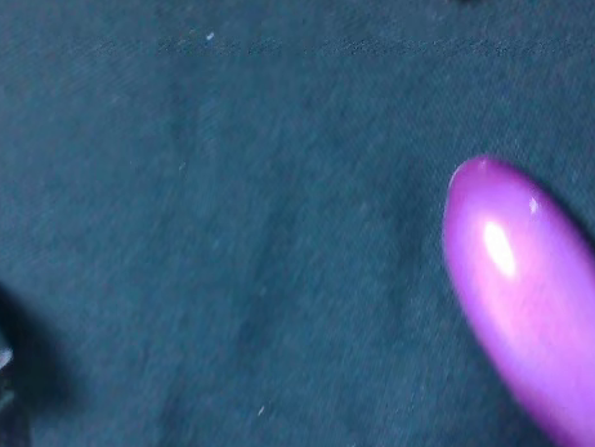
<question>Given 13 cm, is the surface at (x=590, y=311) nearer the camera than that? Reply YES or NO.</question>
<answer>NO</answer>
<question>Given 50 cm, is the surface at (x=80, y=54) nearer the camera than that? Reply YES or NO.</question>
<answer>YES</answer>
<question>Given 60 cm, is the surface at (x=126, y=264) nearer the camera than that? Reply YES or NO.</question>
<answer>YES</answer>
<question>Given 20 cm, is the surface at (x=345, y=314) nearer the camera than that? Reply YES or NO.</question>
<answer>NO</answer>
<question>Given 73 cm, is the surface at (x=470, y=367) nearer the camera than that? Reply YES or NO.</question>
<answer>YES</answer>
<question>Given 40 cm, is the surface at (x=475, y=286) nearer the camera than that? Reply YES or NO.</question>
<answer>YES</answer>
